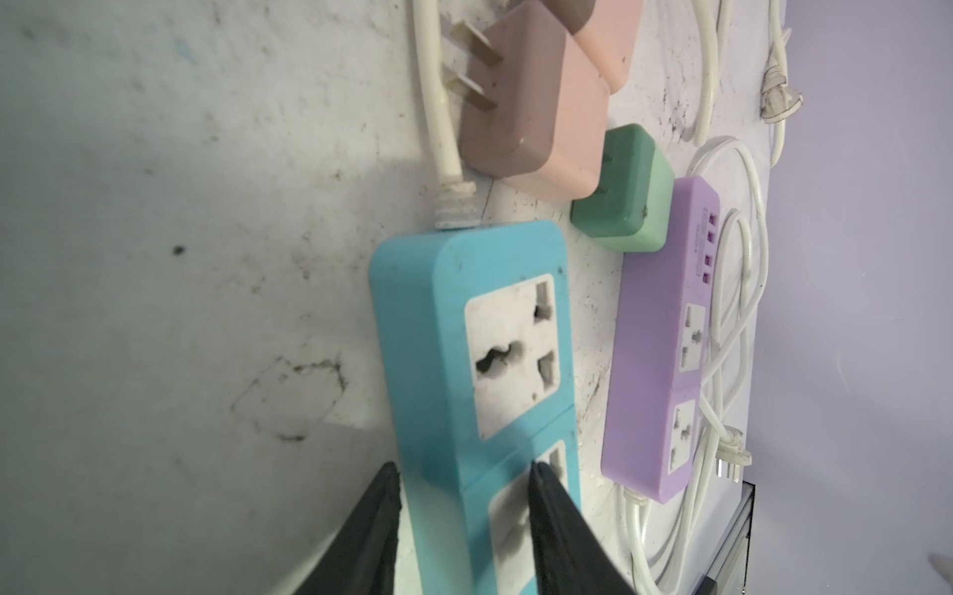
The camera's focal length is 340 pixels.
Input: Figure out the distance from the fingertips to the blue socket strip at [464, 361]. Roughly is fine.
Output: 4 centimeters
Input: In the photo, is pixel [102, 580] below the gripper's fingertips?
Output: yes
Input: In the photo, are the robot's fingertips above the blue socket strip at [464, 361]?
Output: no
